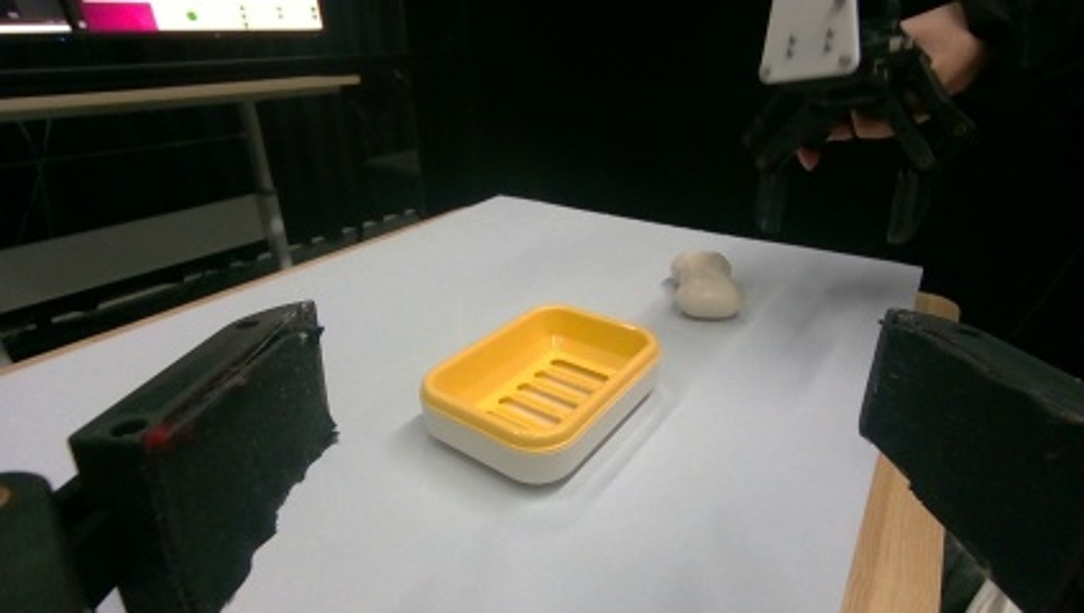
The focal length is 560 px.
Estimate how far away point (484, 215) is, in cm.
70.1
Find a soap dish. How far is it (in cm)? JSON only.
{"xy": [543, 384], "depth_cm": 34.1}
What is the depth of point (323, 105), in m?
2.275
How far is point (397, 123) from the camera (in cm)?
252.3
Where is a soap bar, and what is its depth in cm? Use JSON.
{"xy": [706, 289], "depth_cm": 42.2}
